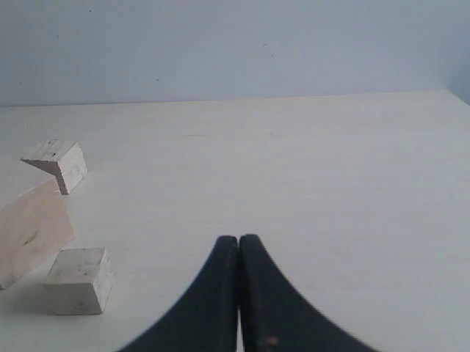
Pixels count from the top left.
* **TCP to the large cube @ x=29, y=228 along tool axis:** 19.4 centimetres.
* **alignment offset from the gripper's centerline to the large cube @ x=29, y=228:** 18.7 centimetres to the left; 10.1 centimetres down.
